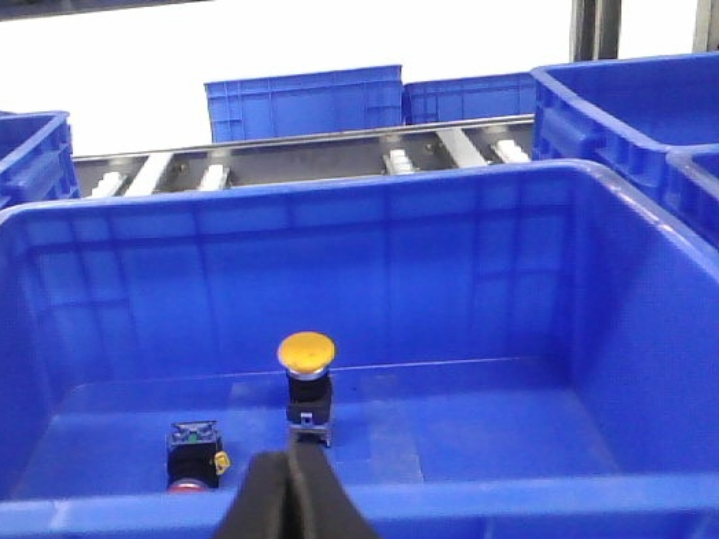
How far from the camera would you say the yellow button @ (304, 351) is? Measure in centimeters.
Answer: 44.4 centimeters.
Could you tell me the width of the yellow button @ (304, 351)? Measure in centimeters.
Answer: 3.7 centimeters.
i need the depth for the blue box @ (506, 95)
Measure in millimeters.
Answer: 1619 millimeters.
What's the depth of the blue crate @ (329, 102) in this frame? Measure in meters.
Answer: 1.385 meters.
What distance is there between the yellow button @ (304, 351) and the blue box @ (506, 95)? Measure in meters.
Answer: 1.395 meters.
